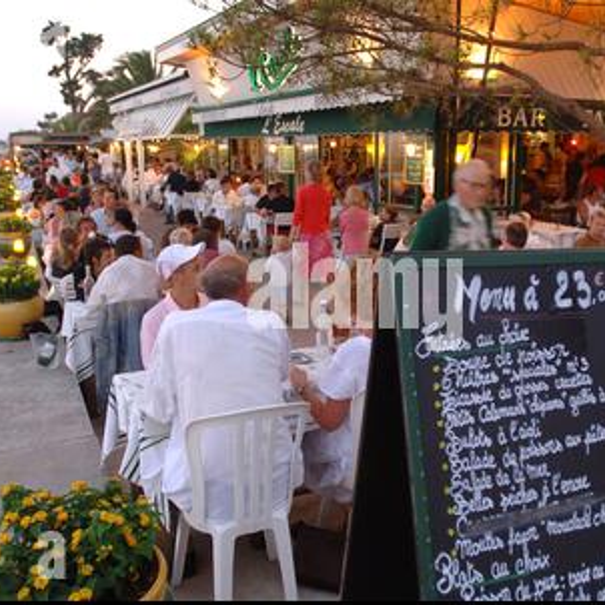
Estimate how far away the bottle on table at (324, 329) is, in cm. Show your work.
Edges: (321, 300), (325, 357)
Real size ≈ 35.8 cm
Size in pixels = √((325 - 321)² + (357 - 300)²) = 57 px
Focal length ≈ 740 px
Depth = focal length × real size / size in pixels = 740 × 35.8 / 57 = 464.8 cm
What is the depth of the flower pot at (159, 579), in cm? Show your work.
Edges: (160, 548), (141, 601)
Real size ≈ 18.4 cm
Size in pixels = √((160 - 141)² + (601 - 548)²) = 56 px
Depth = focal length × real size / size in pixels = 740 × 18.4 / 56 = 243.1 cm
